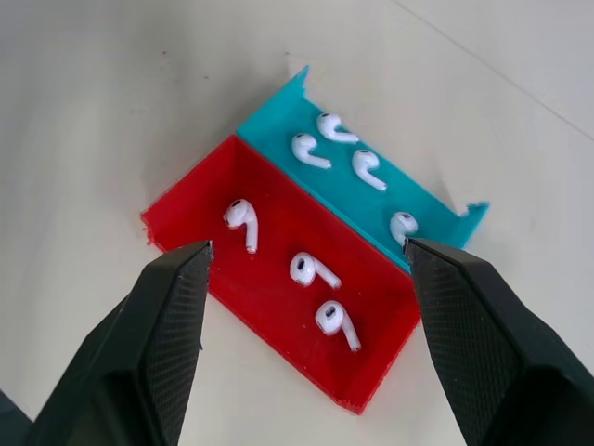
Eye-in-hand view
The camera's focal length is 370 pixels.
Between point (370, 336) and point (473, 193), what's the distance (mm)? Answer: 148 mm
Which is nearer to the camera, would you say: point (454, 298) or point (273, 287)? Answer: point (454, 298)
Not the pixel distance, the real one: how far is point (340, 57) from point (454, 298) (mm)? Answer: 301 mm
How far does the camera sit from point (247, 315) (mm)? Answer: 230 mm
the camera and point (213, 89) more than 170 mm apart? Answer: yes
